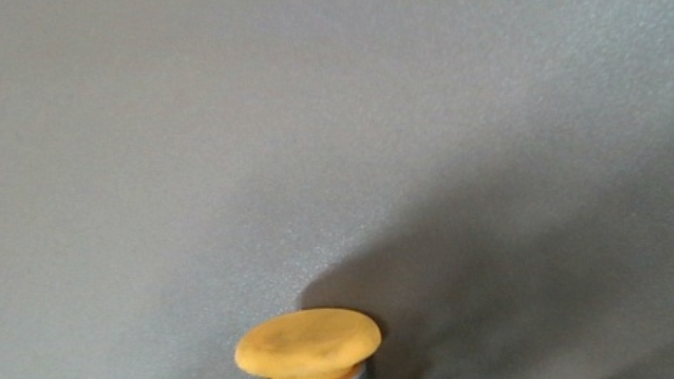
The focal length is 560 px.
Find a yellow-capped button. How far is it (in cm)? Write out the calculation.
Position in the image: (310, 349)
Edges: (241, 367), (379, 333)
Size in the image = sqrt((379 - 241)^2 + (367 - 333)^2) = 142 px
Physical size: about 3.6 cm
Depth = focal length * physical size / size in the image = 560 * 3.6 / 142 = 14.2 cm
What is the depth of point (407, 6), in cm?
13.7
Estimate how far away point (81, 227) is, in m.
0.18
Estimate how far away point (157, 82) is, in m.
0.16
